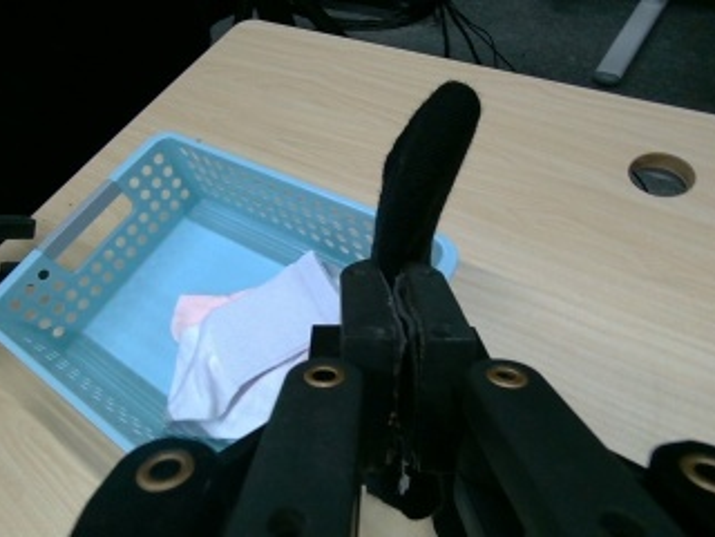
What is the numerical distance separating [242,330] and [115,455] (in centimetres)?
13.4

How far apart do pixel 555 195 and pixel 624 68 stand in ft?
3.784

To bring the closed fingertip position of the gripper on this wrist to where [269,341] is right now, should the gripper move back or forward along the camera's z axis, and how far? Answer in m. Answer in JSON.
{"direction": "forward", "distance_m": 0.246}

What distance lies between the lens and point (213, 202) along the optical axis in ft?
1.554

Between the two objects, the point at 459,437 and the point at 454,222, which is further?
the point at 454,222

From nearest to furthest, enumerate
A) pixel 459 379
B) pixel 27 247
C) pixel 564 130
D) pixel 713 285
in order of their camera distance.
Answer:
1. pixel 459 379
2. pixel 713 285
3. pixel 564 130
4. pixel 27 247

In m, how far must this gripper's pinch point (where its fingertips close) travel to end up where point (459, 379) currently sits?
0.038

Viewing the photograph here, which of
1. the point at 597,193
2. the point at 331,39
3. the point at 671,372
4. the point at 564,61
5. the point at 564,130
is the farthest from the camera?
the point at 564,61

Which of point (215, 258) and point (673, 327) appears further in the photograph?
point (215, 258)

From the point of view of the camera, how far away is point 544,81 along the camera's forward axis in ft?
1.622

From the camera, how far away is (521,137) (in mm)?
459

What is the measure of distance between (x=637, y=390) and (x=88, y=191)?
552 millimetres

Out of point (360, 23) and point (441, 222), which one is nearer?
point (441, 222)

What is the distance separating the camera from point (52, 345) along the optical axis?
1.294ft

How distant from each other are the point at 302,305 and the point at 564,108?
0.318m

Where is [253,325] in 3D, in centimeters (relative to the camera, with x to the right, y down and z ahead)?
(-7.9, 4.3, 36.7)

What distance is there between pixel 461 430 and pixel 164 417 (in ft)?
1.090

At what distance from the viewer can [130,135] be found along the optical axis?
56.7 cm

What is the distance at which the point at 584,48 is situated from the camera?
4.799 feet

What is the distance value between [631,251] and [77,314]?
456mm

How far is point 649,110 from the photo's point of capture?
0.451 metres

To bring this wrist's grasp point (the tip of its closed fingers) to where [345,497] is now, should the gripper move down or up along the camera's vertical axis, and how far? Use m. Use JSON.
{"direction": "down", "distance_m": 0.017}

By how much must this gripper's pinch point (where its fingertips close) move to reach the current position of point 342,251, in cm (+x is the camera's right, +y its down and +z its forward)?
(-1.8, -2.0, 28.5)

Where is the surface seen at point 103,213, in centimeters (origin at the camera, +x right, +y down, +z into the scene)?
(-26.8, -5.8, 50.5)

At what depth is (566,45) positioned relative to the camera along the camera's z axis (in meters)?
1.481

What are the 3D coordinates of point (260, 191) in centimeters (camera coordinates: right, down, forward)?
(-8.1, -6.4, 40.0)

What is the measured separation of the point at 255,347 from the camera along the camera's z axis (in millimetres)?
357
